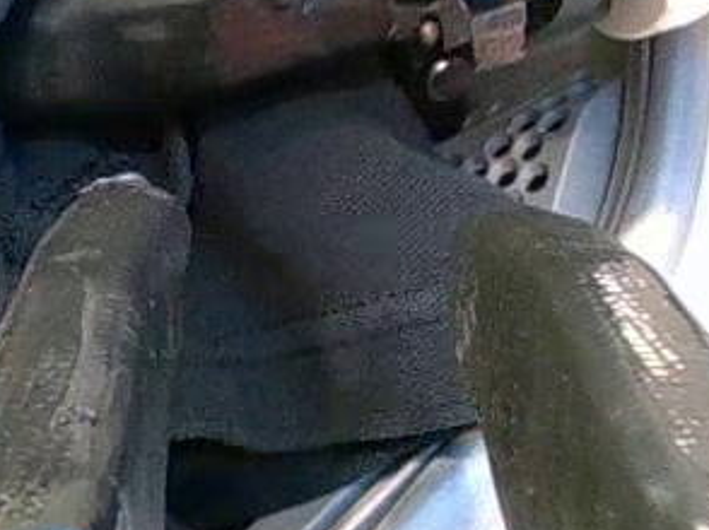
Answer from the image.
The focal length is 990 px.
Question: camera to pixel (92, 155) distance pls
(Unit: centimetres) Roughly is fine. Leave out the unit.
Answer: 14

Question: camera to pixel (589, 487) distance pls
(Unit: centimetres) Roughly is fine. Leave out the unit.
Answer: 7

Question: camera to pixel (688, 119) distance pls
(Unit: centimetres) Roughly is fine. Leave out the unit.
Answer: 23

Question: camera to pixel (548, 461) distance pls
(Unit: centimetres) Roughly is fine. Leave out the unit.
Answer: 8

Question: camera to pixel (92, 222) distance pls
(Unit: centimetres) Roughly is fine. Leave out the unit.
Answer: 8

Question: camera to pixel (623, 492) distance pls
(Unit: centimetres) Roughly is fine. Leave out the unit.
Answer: 6

